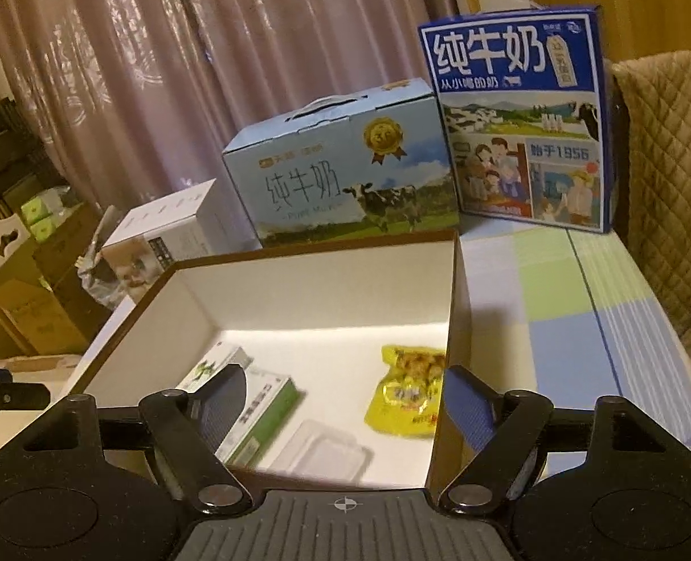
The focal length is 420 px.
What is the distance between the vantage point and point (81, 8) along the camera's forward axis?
1184 millimetres

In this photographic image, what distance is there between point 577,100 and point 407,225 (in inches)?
10.85

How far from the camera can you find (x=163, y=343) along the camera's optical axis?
46.9 centimetres

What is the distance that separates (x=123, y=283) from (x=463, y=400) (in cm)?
64.4

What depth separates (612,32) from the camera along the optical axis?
439 mm

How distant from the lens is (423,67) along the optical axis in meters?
1.232

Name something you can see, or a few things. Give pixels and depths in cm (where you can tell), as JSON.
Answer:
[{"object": "slim white-green carton", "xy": [209, 367]}, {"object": "clear plastic tray", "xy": [321, 452]}, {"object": "wider green-white carton", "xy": [264, 418], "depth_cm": 38.3}, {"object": "light blue milk case", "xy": [346, 167], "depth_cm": 51.7}, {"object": "yellow snack packet", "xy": [412, 392], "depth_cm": 36.9}, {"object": "dark blue milk case", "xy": [523, 122], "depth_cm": 45.9}]

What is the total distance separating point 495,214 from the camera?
0.573 meters

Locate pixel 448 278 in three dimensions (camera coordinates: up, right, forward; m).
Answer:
(0.001, 0.100, 0.407)

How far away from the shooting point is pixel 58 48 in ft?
4.229

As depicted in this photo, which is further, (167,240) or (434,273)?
(167,240)

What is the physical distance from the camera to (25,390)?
8.62 inches

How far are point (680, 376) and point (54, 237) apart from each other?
147.6 cm

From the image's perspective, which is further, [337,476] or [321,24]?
[321,24]

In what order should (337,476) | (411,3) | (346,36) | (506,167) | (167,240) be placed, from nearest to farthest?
(337,476) → (506,167) → (167,240) → (411,3) → (346,36)

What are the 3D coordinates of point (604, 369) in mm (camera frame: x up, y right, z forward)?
(-83, 237, 334)

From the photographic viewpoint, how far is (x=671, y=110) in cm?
45.0

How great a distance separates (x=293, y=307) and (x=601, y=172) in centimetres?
40.0
